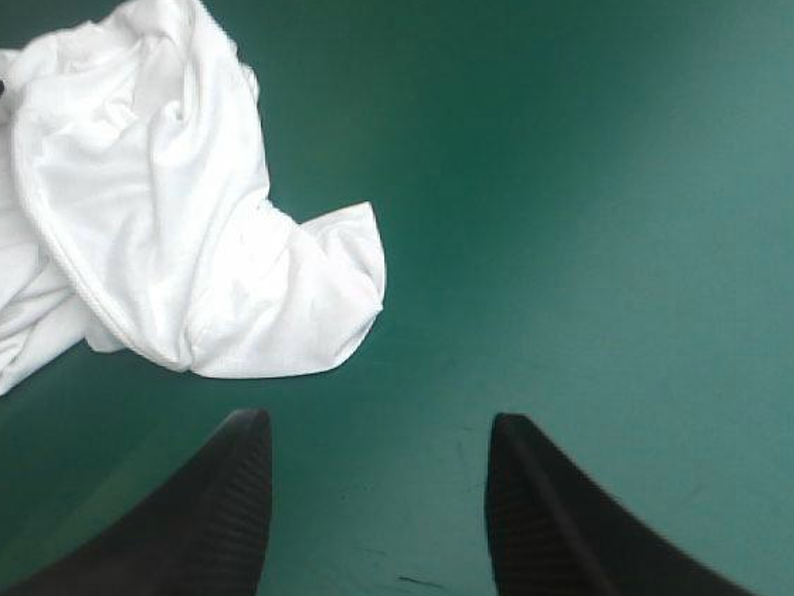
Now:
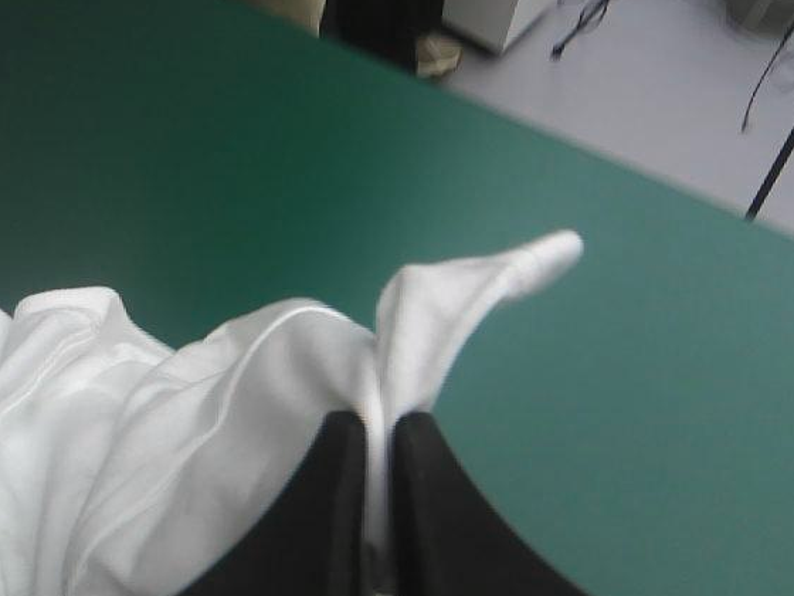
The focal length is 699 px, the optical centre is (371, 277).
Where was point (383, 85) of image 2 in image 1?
out of view
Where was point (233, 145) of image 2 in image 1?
[505, 7]
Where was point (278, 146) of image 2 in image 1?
[556, 9]
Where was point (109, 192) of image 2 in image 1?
[375, 57]
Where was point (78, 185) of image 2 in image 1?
[345, 48]
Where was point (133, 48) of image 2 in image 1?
out of view
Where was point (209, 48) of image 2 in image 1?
out of view
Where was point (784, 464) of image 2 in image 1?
out of view
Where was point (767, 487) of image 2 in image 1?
out of view
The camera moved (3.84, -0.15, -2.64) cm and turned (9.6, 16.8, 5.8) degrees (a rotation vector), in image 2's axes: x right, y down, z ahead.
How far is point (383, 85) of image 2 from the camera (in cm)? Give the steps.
In image 1: out of view, so can't triangulate
Depth ≈ 65.3 cm
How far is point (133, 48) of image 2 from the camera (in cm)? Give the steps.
In image 1: out of view, so can't triangulate
Depth ≈ 64.2 cm
